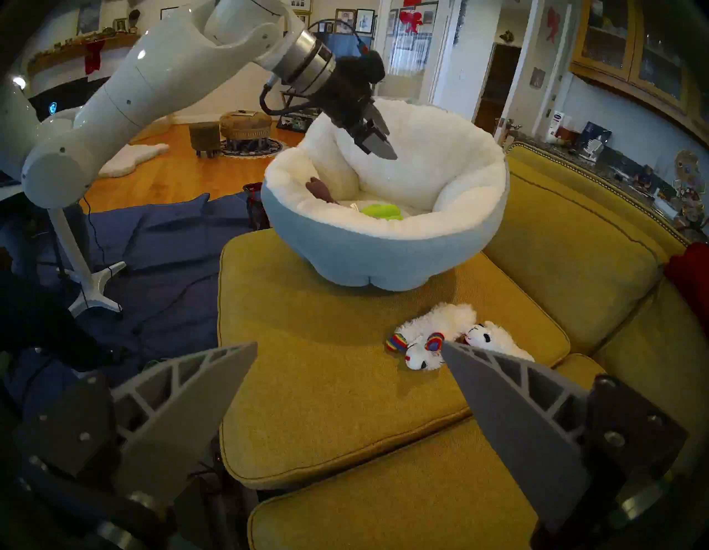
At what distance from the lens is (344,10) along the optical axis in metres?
3.56

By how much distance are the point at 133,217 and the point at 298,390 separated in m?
2.16

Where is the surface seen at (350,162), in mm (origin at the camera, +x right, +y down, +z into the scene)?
(3, -264, 633)

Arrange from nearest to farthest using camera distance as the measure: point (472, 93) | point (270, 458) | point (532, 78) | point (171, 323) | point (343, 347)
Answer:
point (270, 458) < point (343, 347) < point (171, 323) < point (532, 78) < point (472, 93)

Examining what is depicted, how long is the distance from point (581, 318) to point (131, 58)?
90.9 cm

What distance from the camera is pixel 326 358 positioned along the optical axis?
42.7 centimetres

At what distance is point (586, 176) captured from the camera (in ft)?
2.35

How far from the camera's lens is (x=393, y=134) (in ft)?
1.77

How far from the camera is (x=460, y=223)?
403 millimetres

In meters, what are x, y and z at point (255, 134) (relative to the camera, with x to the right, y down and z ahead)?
(-1.128, -1.663, 3.094)

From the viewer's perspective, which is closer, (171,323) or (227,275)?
(227,275)

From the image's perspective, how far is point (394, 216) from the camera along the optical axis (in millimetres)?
556

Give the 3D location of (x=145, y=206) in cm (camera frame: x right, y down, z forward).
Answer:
(-160.4, -51.8, 193.0)

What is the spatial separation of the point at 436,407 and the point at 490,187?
396 mm

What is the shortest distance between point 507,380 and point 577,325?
677mm

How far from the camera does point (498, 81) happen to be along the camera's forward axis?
12.806ft

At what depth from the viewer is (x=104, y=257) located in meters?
1.43

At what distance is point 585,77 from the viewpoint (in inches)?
49.86

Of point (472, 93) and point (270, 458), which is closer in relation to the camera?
point (270, 458)

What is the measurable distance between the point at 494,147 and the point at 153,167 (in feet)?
10.87

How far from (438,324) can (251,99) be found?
501.2 cm

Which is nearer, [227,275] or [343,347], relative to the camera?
[343,347]

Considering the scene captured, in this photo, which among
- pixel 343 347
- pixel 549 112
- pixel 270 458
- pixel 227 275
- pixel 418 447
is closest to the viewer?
pixel 270 458
